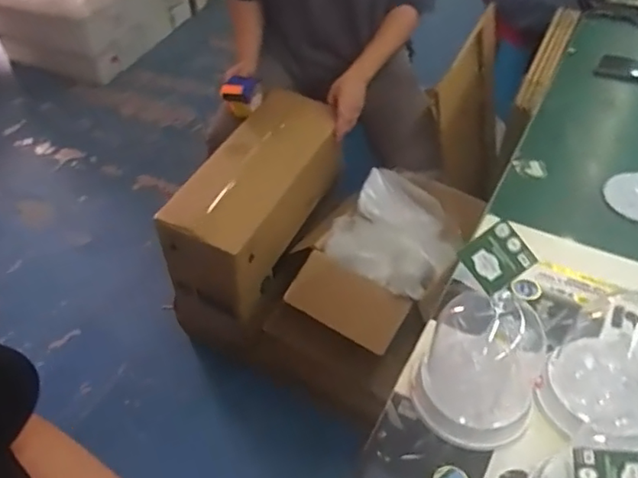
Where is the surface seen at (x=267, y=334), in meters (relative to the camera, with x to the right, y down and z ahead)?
(-0.137, 0.253, 1.530)

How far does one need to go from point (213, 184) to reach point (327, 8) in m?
0.619

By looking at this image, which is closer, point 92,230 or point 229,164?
point 229,164

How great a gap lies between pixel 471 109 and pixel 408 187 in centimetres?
27.7

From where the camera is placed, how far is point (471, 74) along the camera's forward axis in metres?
1.484

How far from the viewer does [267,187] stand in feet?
4.200

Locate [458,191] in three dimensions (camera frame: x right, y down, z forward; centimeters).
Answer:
(33.8, -11.6, 143.2)

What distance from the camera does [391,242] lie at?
1406mm

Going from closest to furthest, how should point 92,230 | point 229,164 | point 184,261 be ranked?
point 184,261, point 229,164, point 92,230

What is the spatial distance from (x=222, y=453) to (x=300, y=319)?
431 mm

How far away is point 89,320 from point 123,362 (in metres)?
0.232

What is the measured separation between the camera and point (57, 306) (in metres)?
1.837

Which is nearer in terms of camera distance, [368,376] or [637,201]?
[637,201]

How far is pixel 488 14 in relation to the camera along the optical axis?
1511mm

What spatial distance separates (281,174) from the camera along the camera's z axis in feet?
4.288

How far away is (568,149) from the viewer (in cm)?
121.2

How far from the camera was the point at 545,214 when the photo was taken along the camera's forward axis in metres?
1.220

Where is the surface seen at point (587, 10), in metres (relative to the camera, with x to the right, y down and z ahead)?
(0.672, -0.574, 1.493)

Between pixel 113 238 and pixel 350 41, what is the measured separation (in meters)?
1.087

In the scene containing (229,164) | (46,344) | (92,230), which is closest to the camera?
(229,164)

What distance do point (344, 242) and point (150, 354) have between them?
70.7 centimetres

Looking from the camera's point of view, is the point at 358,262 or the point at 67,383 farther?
the point at 67,383

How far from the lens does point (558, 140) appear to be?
122.7 cm
